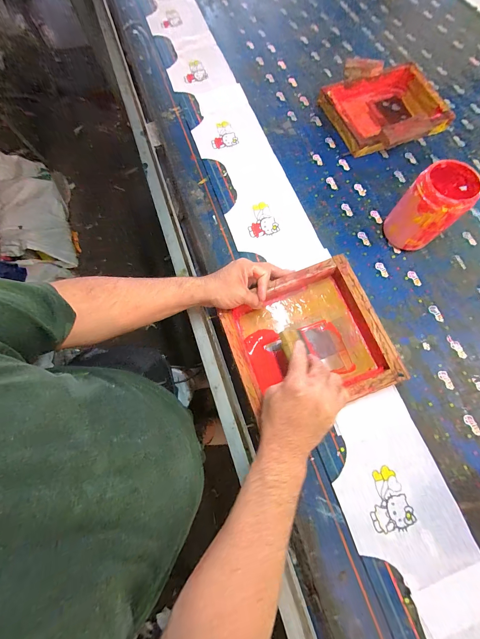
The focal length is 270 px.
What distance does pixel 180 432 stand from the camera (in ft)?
1.31

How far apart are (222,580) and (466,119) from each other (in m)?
1.02

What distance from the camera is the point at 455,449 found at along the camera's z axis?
454 mm

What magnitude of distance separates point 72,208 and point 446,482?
2212 mm

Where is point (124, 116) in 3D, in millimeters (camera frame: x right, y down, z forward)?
(-871, -1540, 1937)

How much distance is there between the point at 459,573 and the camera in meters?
0.41

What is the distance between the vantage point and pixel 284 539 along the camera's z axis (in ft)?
1.04

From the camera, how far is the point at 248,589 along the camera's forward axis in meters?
0.29

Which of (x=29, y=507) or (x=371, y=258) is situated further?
(x=371, y=258)

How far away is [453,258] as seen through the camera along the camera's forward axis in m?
0.54

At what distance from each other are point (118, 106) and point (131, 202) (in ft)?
2.67

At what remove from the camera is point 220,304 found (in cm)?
46.1

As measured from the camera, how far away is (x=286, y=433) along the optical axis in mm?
360

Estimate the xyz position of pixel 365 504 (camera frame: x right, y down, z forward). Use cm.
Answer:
(19.6, 28.5, 44.1)

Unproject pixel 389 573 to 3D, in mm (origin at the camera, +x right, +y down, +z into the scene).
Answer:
(219, 366, 420)

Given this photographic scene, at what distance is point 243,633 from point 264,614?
25mm

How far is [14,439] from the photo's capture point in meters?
0.22

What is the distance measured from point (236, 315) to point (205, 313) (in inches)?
2.28

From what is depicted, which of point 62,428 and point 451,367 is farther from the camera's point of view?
point 451,367

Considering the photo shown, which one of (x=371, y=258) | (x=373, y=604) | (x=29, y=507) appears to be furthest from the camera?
(x=371, y=258)

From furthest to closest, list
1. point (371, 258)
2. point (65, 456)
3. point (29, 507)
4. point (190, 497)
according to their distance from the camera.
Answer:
point (371, 258), point (190, 497), point (65, 456), point (29, 507)

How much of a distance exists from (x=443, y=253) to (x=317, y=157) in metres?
0.35

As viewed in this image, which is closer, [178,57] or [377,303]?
[377,303]
